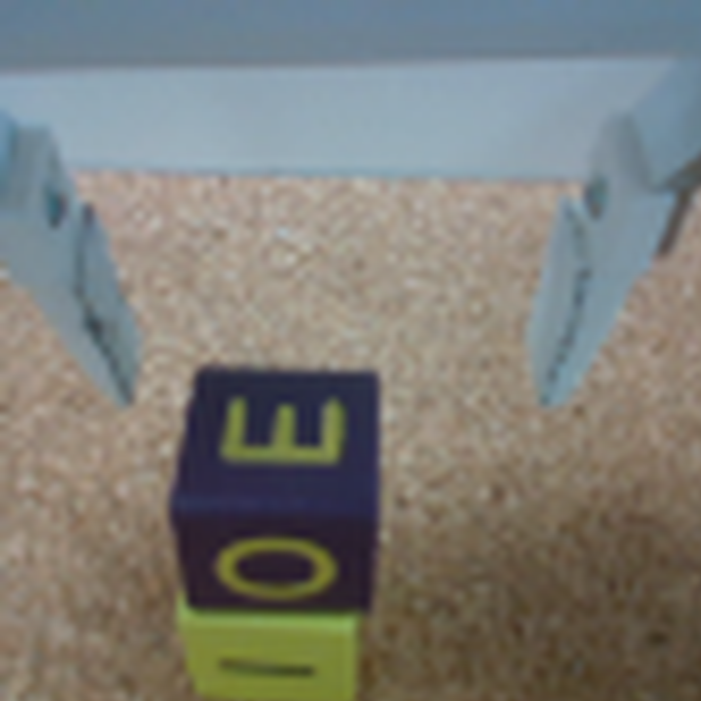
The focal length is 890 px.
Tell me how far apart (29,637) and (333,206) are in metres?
0.183

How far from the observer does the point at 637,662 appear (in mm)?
201

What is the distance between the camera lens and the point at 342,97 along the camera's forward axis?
0.331m

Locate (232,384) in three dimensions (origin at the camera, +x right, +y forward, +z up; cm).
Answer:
(-2.2, 16.6, -0.6)

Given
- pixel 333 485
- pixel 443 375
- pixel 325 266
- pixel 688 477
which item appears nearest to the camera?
pixel 333 485

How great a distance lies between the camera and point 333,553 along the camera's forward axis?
156 millimetres

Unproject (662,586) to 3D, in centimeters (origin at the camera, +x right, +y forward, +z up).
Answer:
(7.6, 21.5, -5.7)

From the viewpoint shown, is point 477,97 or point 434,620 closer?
point 434,620

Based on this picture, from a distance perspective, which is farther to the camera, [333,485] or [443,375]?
[443,375]

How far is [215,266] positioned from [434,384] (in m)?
0.089

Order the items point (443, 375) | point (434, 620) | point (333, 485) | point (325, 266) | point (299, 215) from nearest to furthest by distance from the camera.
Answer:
point (333, 485)
point (434, 620)
point (443, 375)
point (325, 266)
point (299, 215)

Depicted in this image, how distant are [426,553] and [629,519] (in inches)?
2.13

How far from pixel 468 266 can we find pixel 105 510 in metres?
0.145

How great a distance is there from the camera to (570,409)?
0.841 feet

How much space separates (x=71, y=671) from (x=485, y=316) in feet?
0.520

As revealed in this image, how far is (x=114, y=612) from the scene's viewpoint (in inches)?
8.22

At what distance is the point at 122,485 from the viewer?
235mm

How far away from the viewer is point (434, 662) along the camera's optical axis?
0.201 meters

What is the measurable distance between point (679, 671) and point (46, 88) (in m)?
0.286

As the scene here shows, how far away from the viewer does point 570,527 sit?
227 millimetres

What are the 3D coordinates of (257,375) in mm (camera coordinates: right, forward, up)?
(-17, 168, -5)

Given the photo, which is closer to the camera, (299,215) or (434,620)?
(434,620)

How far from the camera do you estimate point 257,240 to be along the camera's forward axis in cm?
31.2
